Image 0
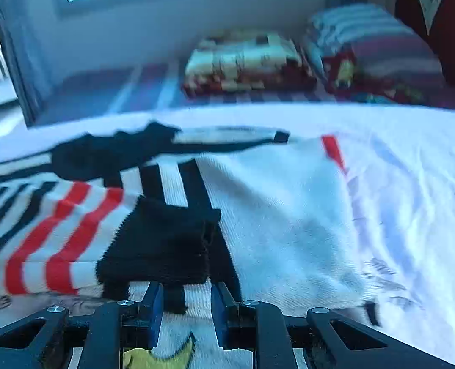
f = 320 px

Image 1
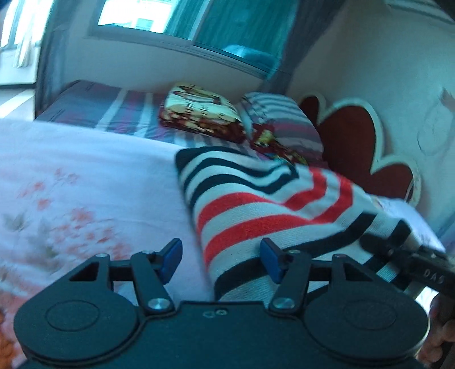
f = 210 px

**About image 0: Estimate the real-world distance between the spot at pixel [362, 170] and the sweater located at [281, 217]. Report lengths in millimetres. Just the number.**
111

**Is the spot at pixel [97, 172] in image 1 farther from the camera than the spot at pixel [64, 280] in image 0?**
yes

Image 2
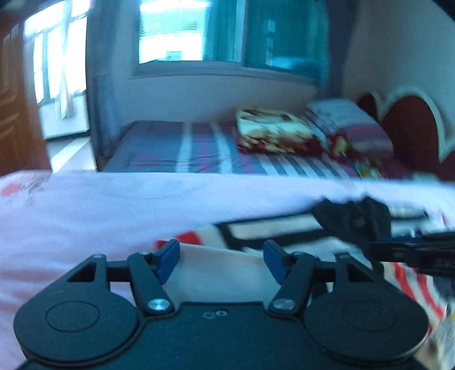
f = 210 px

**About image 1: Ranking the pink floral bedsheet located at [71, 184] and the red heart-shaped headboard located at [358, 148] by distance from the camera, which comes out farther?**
red heart-shaped headboard

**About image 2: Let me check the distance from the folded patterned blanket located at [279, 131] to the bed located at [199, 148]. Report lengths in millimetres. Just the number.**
439

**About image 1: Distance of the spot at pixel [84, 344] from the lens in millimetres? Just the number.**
38

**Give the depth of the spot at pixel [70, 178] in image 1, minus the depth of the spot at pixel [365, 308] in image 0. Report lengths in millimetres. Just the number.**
41

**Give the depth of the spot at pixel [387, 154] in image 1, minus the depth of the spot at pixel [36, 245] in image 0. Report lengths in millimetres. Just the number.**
859

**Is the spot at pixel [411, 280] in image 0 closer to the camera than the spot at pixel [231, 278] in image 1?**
no

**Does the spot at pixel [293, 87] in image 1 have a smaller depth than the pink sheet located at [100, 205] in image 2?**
no

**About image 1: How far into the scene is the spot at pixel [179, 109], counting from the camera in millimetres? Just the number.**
1053

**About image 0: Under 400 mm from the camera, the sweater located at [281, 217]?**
yes

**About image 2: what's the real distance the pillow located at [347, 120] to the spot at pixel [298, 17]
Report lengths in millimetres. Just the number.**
1085

